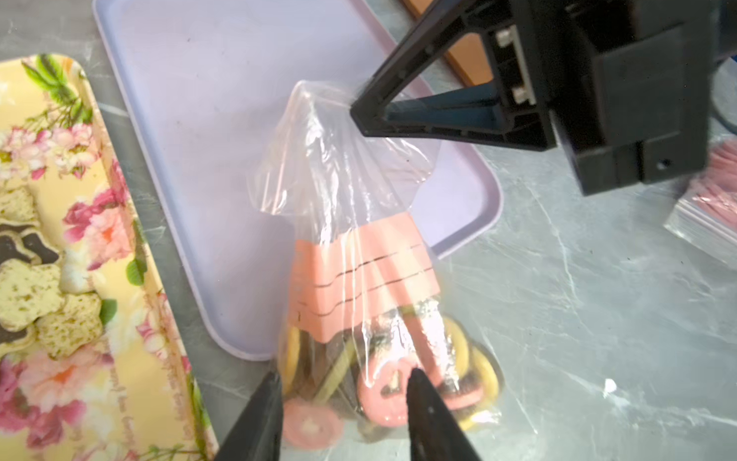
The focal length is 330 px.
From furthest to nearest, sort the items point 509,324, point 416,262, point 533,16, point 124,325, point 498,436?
point 509,324
point 498,436
point 124,325
point 416,262
point 533,16

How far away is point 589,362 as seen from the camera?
23.8cm

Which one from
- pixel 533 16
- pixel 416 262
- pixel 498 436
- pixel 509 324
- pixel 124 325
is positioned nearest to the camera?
pixel 533 16

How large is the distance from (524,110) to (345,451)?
174 millimetres

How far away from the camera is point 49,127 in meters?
0.199

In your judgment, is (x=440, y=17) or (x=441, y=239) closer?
(x=440, y=17)

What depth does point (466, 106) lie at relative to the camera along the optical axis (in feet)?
0.470

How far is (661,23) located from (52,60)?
316 mm

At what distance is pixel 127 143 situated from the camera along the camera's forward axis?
8.35 inches

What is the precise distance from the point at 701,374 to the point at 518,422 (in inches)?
5.84

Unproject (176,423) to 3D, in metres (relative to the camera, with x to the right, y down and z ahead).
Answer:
(-0.095, 0.088, 0.166)

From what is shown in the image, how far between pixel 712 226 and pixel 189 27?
1.426ft

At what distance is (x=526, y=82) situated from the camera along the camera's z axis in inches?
4.44

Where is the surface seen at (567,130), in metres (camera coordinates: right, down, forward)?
(0.064, -0.031, 0.109)

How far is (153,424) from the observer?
0.537ft

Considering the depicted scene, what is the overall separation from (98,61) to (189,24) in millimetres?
74

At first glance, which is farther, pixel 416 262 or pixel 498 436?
pixel 498 436

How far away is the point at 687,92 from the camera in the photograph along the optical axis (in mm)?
84

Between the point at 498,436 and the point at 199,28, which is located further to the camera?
the point at 199,28

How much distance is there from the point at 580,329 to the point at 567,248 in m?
0.056

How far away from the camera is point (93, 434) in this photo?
0.157 metres

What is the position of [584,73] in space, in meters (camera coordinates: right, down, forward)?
(0.060, -0.041, 0.093)

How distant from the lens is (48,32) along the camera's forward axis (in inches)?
8.94
